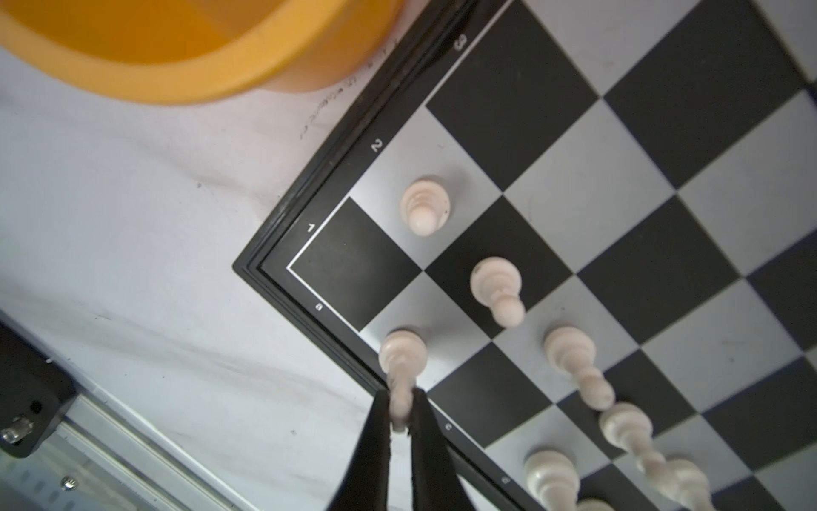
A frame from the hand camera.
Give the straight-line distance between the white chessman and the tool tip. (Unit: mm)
16 mm
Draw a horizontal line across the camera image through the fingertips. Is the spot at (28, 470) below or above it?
below
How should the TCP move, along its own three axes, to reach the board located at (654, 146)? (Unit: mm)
right 76 mm, then up 73 mm, then forward 23 mm
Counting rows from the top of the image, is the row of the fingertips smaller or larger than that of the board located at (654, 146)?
larger
